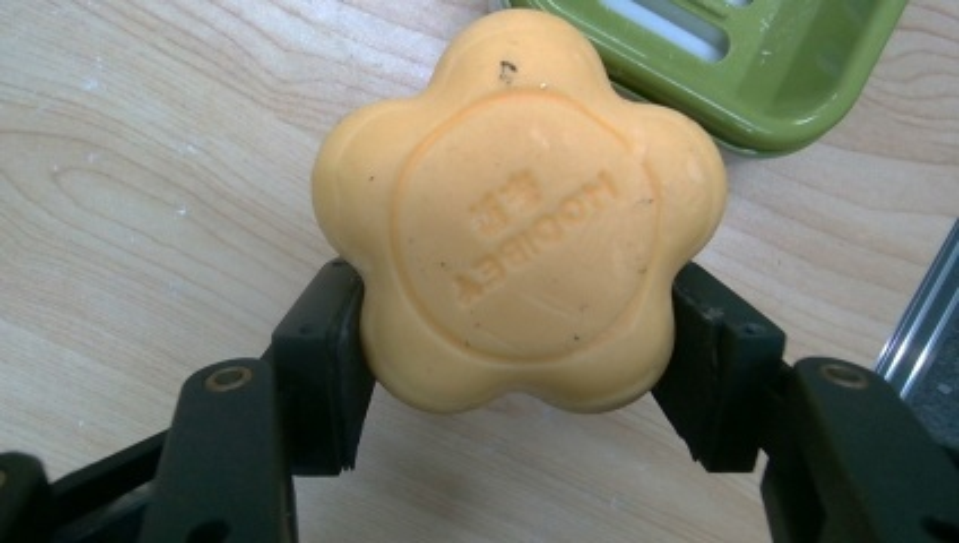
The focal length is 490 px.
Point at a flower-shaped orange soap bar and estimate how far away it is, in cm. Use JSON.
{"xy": [521, 193], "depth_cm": 6.8}
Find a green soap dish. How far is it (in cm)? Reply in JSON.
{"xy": [761, 64], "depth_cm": 13.9}
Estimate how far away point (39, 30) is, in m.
0.140
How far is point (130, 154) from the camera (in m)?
0.144
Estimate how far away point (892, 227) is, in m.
0.156
